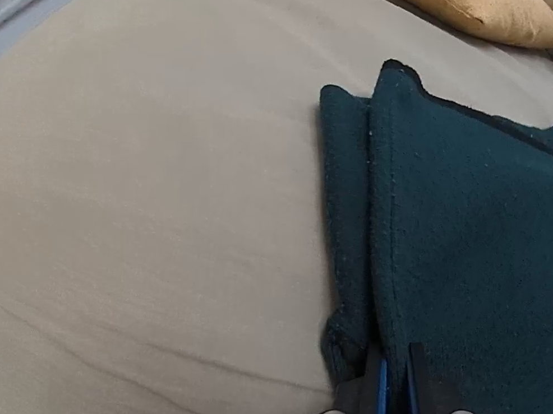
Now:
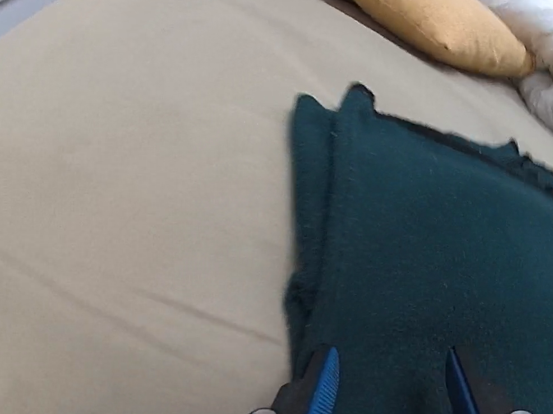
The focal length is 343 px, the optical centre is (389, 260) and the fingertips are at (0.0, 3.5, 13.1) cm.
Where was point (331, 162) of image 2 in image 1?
[369, 168]
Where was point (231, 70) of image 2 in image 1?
[246, 66]
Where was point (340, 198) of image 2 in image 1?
[383, 210]
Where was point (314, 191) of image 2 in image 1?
[353, 208]
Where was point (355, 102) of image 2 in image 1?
[394, 86]
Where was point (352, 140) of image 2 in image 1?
[394, 134]
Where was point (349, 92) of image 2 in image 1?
[385, 74]
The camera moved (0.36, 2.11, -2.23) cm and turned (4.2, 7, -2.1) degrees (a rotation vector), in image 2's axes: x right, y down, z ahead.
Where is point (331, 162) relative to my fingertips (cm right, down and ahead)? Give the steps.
Match in image 1: (369, 168)
Lens distortion: small
Without the rotation = (369, 168) rotated by (-4.2, -7, 2.1) degrees = (330, 192)
Parallax in y = 192 - 162 = 30 px
Pixels from centre = 192 - 260 = -68 px
Depth = (focal length * move down - pixels from centre * move ahead) / parallax = (343 * 2.11 - (-68) * (-2.23)) / 30 = (723.73 - 151.64) / 30 = 572.09 / 30 = 19.1 cm
Right of the camera ~ -3.3 cm
Down from the camera ~ -5.6 cm
From the fingertips = (right, down, depth) - fingertips = (-3.3, -5.6, 19.1) - (0.0, 3.5, 13.1) = (-3.3, -9.1, 6.0) cm
If I closed now, would that point be between the fingertips? no
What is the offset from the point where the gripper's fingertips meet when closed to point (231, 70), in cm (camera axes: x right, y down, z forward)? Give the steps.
Match in image 1: (246, 66)
Lens distortion: too large to triangulate
Depth ~ 20.7 cm
Right of the camera ~ -11.7 cm
Down from the camera ~ -14.1 cm
From the fingertips = (right, down, depth) - fingertips = (-11.7, -14.1, 20.7) - (0.0, 3.5, 13.1) = (-11.7, -17.6, 7.6) cm
If I closed now, would that point be between the fingertips? no
